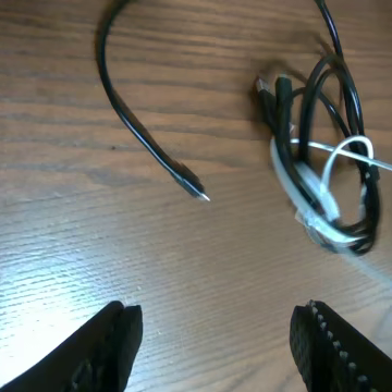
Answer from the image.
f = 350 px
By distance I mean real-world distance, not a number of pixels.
direct distance the spot at pixel (99, 96)–the spot at pixel (81, 127):
2 cm
viewer distance to the spot at pixel (81, 127):
21 cm
the spot at pixel (19, 44) z-depth:
19 cm
the spot at pixel (139, 32) to the spot at pixel (128, 293) straight line:
17 cm
